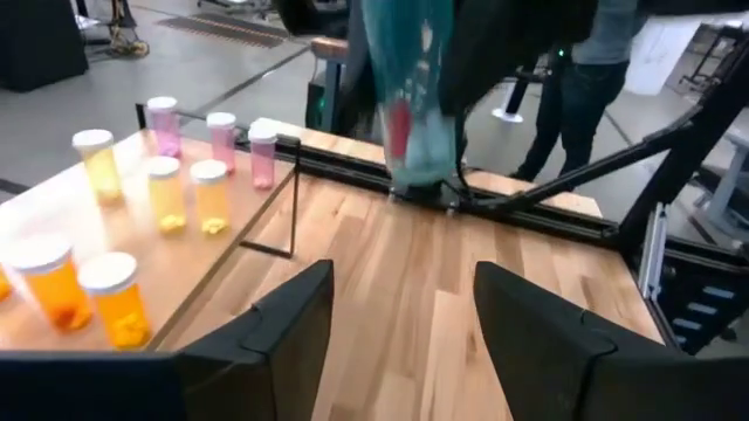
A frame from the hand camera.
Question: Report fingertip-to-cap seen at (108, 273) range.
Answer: 7.2 inches

